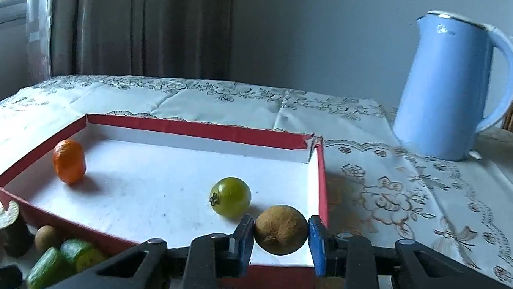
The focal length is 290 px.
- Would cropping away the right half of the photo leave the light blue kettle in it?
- No.
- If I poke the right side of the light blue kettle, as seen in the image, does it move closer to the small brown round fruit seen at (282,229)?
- Yes.
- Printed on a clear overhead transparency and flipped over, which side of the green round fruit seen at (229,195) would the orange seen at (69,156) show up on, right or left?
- Right.
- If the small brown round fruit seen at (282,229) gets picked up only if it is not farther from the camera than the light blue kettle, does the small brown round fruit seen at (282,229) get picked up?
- Yes.
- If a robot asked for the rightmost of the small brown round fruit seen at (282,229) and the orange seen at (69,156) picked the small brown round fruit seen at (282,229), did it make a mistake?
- No.
